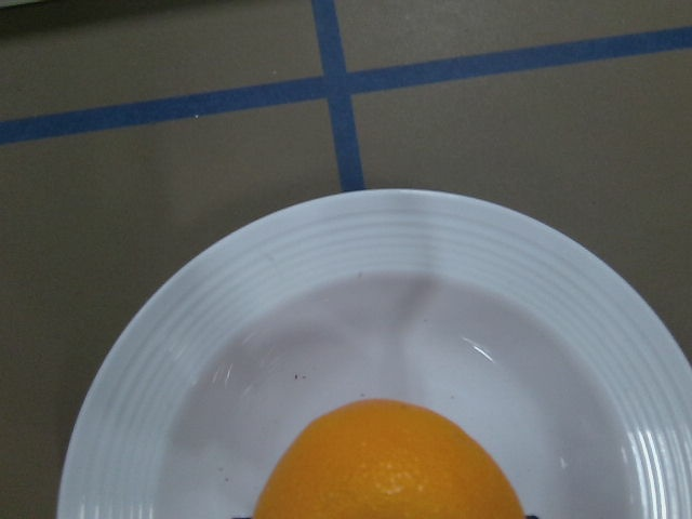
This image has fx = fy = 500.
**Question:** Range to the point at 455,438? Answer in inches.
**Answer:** about 5.9 in

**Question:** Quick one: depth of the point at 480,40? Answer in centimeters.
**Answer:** about 21.7 cm

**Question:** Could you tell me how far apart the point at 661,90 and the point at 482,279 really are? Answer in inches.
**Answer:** about 5.0 in

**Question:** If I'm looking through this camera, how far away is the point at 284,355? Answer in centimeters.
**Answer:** about 18.4 cm

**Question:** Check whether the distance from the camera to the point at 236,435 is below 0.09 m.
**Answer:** no

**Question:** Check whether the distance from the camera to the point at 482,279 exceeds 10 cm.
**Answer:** yes

